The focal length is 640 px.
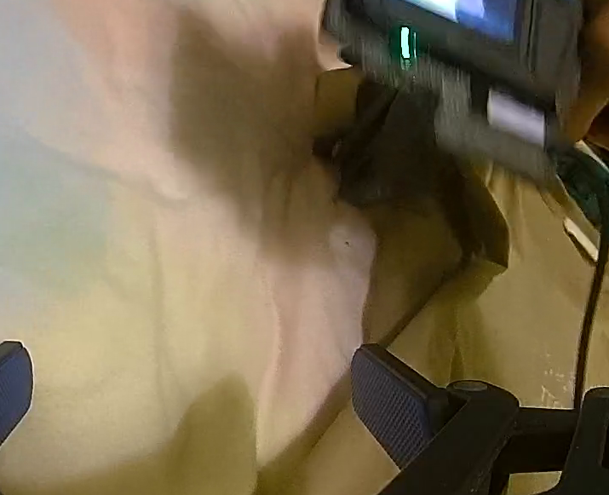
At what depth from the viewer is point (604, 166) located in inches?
47.81

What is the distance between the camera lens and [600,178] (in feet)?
3.98

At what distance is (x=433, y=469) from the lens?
8.2 centimetres

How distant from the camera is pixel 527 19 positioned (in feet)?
0.60

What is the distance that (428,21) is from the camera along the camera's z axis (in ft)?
0.57

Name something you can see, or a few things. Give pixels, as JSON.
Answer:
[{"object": "tan shirt", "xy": [512, 324]}]

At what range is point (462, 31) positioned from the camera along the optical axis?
0.18m

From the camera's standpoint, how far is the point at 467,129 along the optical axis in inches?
7.17
